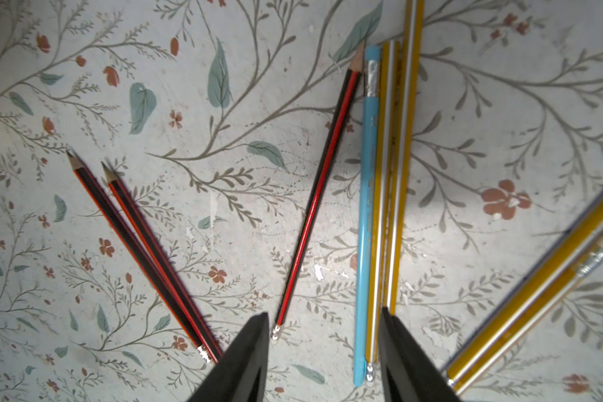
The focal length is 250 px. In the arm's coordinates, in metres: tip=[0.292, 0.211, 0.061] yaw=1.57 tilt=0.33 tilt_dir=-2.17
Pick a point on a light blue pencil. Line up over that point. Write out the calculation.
Light blue pencil: pixel (366, 217)
Where the gripper would land: (354, 250)
Gap right in the image: about 0.007 m
Gap up in the image: about 0.022 m
Image right, in the arm's axes = (cos(yaw), sin(yaw)) = (cos(1.57), sin(1.57)) = (0.001, 1.000)
Image up, in the arm's axes = (-sin(yaw), cos(yaw)) = (-1.000, 0.001)
Move = gap right * image right + gap up * image up = 0.007 * (0.001, 1.000) + 0.022 * (-1.000, 0.001) = (-0.022, 0.007) m
Goal = tip + move = (0.292, 0.211) + (-0.022, 0.007) = (0.270, 0.218) m
Distance to move = sqrt((-0.022)^2 + 0.007^2) = 0.023 m
Lined up to begin with (within 0.02 m)? 0.023 >= 0.02, so no
